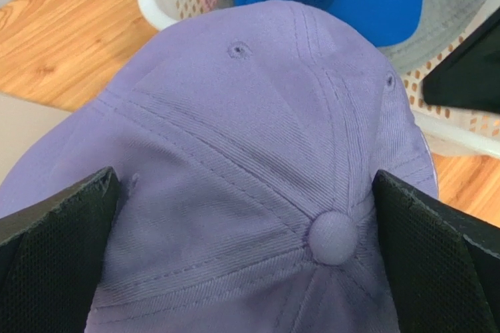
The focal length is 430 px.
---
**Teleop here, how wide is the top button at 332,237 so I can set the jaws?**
Width-wise, the top button at 332,237 comes in at 0.6 in.

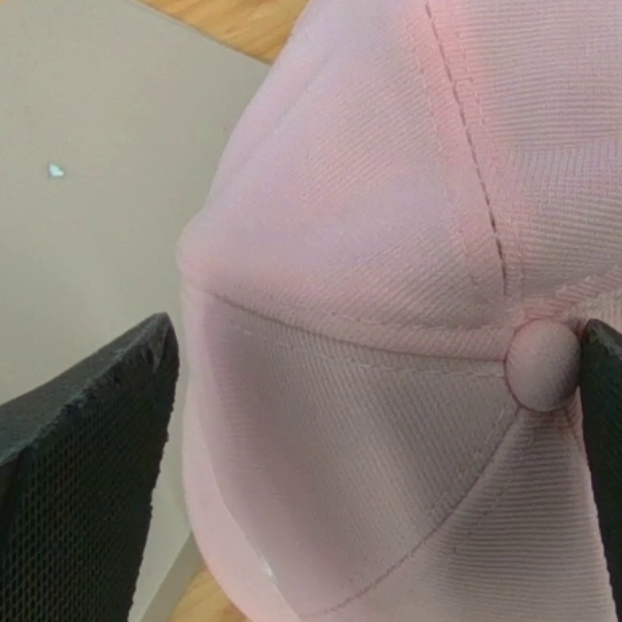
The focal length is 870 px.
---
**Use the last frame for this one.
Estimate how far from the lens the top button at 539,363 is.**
Measured from the camera, the top button at 539,363 is 5.5 in away.

